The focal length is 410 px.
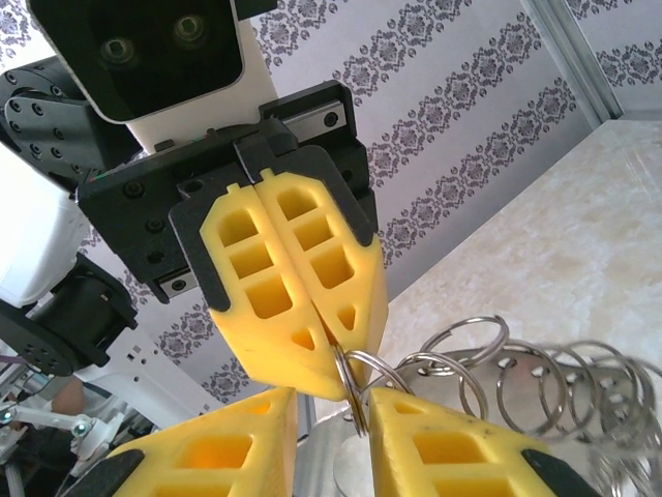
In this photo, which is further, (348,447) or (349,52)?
(349,52)

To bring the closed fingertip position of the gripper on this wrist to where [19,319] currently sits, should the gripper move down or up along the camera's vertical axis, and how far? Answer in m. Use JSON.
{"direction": "down", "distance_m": 0.023}

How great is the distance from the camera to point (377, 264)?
113 millimetres

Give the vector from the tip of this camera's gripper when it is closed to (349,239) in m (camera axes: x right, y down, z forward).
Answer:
(0.004, -0.039, 0.022)

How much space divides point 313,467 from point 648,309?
1.502 feet

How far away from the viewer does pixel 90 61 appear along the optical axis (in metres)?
0.096

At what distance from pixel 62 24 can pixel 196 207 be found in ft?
0.171

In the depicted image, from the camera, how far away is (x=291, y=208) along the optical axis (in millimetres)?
125

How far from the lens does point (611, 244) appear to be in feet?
1.653

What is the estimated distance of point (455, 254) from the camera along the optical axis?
2.410ft

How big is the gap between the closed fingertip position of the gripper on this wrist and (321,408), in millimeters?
626

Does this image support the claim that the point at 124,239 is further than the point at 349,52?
No

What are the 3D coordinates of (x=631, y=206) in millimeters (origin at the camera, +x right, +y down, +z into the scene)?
(393, -61, 527)

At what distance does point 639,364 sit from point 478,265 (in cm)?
30.3

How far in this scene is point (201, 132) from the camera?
0.476 ft

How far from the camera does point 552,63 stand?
716 mm

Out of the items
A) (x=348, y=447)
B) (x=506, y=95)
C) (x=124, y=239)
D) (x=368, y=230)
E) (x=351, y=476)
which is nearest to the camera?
(x=368, y=230)

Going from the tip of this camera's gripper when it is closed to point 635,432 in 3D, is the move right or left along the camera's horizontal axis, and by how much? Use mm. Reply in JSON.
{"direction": "right", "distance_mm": 257}

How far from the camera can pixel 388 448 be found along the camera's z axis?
0.216ft

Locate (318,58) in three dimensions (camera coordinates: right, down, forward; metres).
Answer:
(-0.022, -0.320, 0.667)

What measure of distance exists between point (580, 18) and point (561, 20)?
29mm

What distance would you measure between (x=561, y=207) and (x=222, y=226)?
2.109ft

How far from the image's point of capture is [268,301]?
11.2 cm

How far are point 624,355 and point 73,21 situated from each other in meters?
0.485

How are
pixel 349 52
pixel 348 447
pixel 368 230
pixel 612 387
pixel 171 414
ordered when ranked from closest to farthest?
pixel 368 230
pixel 612 387
pixel 171 414
pixel 348 447
pixel 349 52

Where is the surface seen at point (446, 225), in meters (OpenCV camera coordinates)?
(0.224, -0.054, 0.792)

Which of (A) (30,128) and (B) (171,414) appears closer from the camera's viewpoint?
(A) (30,128)
